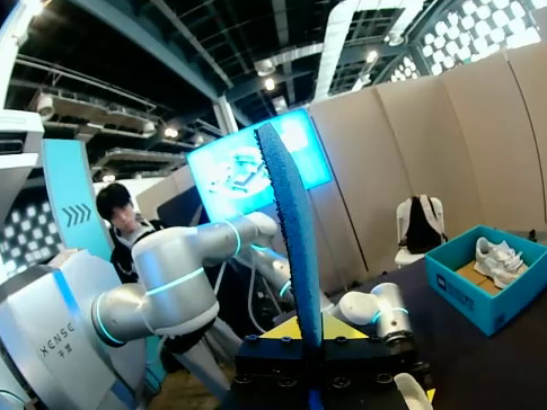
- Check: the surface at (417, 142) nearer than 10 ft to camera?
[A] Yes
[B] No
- [A]
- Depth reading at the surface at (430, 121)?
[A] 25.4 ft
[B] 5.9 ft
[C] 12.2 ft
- [B]
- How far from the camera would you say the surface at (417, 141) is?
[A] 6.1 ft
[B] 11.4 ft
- [A]
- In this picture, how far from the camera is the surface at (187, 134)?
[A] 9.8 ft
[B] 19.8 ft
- [B]
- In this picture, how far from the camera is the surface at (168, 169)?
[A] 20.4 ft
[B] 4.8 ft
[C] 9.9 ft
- [A]
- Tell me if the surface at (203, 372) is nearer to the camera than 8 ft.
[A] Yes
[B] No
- [A]
